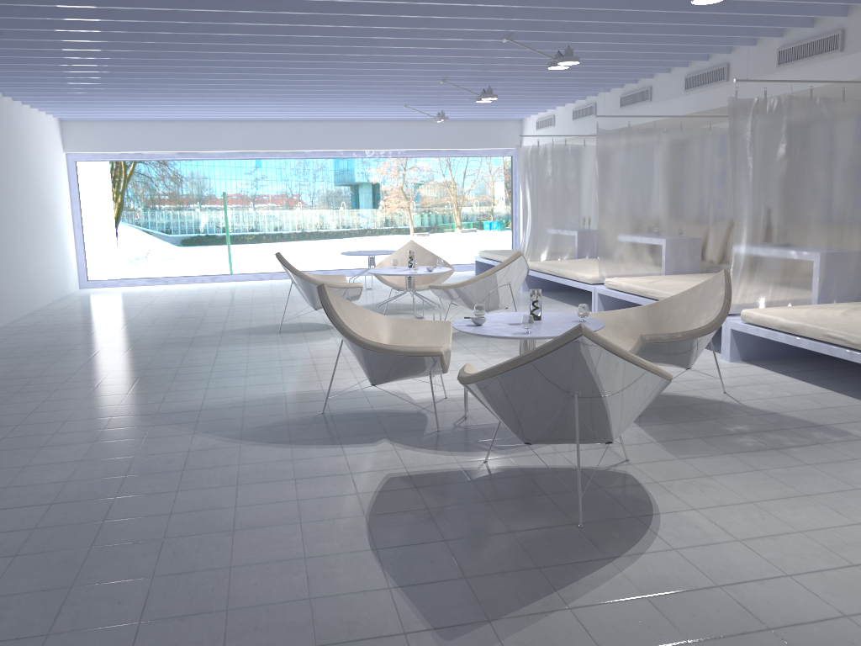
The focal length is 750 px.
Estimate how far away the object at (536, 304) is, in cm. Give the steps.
Edge pixels: (535, 288), (535, 320)
Physical span ≈ 17.5 cm
Apparent span = 320 - 288 = 32 px
Distance from the camera = focal length × physical span / apparent span = 750 × 17.5 / 32 = 410.2 cm
